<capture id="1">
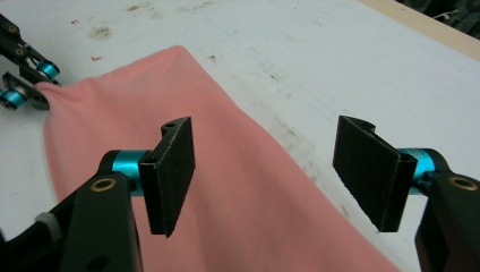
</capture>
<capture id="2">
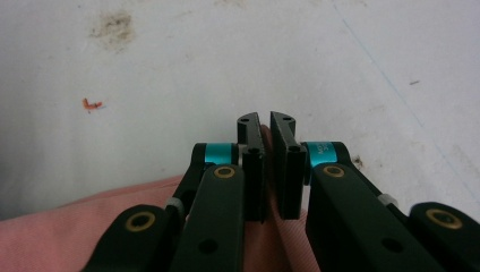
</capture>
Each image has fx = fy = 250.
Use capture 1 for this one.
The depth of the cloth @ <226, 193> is 0.187 m.
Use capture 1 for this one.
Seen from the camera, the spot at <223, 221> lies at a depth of 0.174 m.
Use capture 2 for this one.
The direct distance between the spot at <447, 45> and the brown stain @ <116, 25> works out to 0.196 m.
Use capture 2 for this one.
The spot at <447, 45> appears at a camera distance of 0.138 m.
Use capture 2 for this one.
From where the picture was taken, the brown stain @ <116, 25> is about 0.152 m away.
